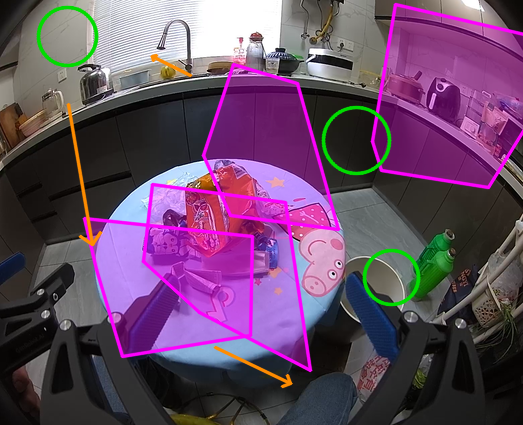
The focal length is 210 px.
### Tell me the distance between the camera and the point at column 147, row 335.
6.8 cm.

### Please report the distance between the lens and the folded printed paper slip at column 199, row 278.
29.5 cm.

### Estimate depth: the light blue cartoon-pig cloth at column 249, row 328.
27.0 cm.

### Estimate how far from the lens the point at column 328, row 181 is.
139.7 cm.

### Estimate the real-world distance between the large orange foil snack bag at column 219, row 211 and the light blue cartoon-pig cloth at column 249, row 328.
19.7 cm.

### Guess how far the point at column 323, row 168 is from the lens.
129.2 cm.

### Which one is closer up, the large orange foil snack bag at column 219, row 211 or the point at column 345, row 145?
The large orange foil snack bag at column 219, row 211.

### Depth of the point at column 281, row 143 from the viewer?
108.5 cm.

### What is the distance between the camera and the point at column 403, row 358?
4.2 cm.

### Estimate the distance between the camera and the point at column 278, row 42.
112.5 cm.

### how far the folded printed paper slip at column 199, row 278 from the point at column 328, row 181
128.0 cm.

